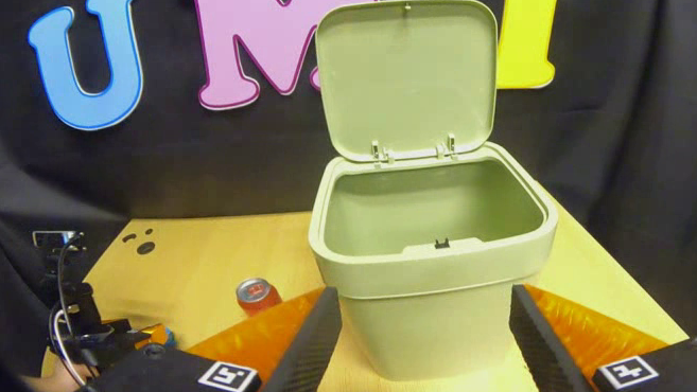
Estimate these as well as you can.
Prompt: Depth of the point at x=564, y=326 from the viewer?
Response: 3.7 in

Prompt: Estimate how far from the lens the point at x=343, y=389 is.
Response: 15.8 in

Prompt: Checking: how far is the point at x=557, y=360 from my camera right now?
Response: 3.0 in

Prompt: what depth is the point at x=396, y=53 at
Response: 12.5 in

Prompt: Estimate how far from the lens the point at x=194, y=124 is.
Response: 23.6 in

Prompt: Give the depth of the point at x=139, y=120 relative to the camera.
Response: 22.8 in

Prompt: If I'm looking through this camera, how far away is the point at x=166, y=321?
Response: 21.0 in

